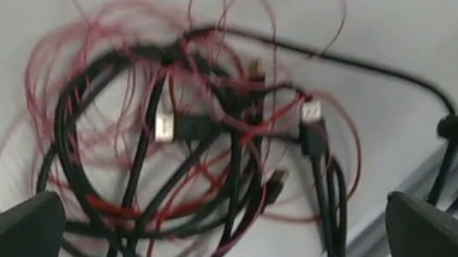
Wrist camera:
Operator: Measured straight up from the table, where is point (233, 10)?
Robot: 0.000 m
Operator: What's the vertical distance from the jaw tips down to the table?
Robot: 0.227 m
